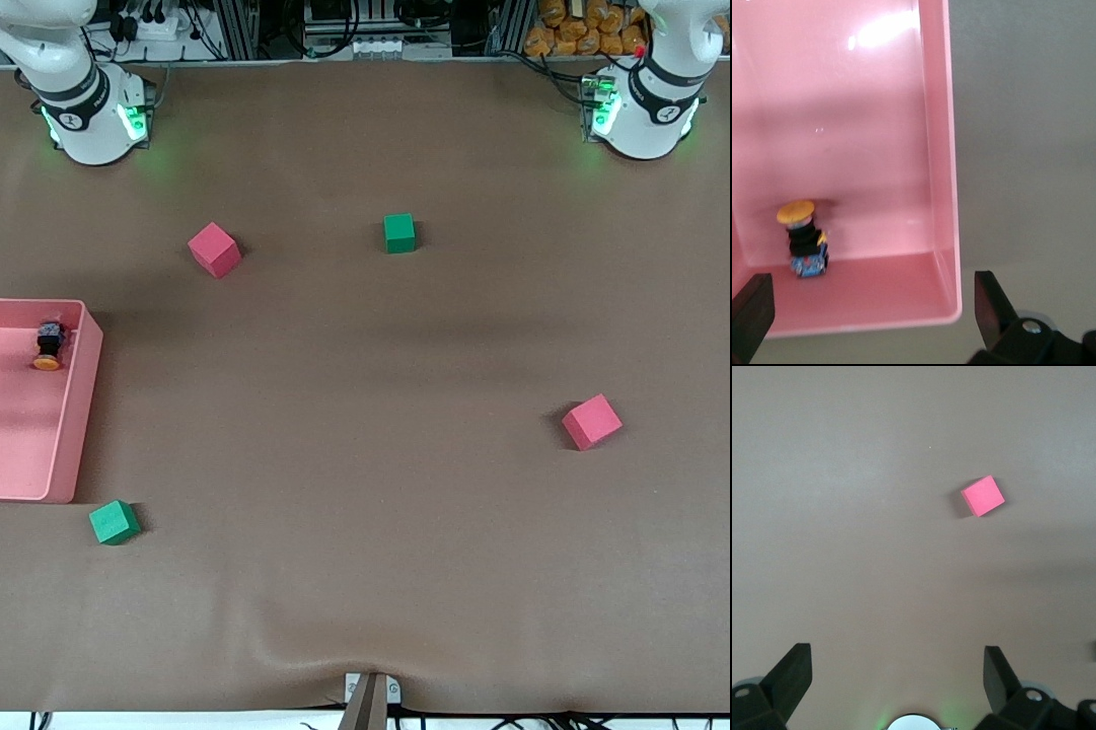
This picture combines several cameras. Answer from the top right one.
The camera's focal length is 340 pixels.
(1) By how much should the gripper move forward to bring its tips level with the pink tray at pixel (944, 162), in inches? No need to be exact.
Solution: 5
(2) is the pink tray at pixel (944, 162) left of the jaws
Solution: nope
